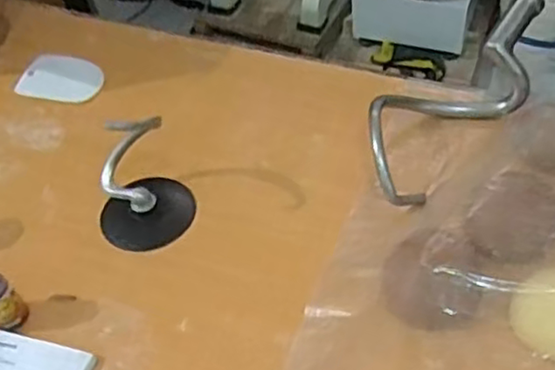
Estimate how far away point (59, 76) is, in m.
0.905
